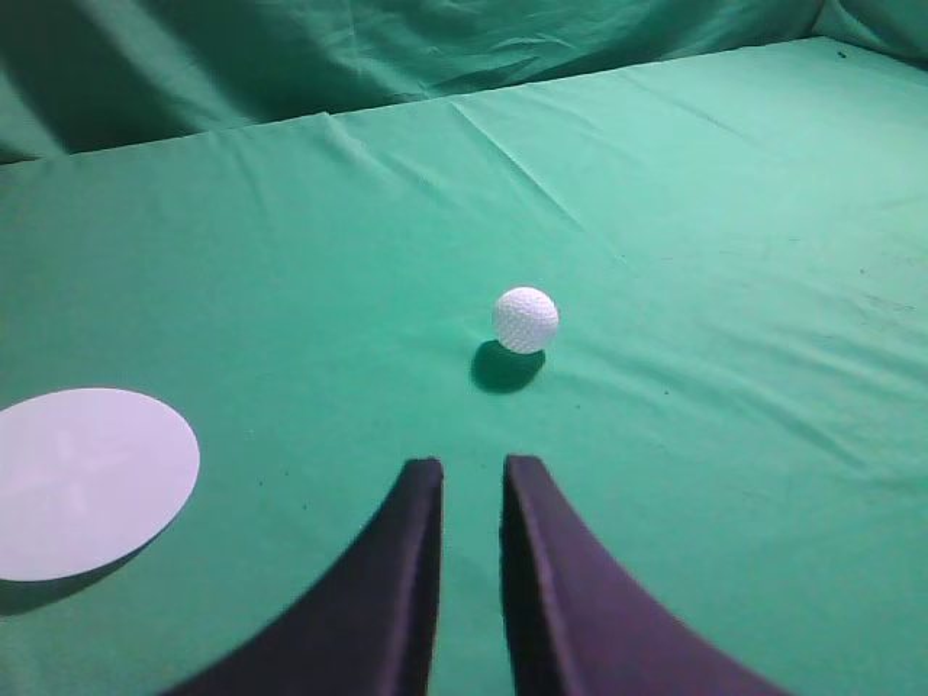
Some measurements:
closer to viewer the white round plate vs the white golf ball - The white round plate.
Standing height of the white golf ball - 0.04 meters.
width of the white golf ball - 0.04 meters.
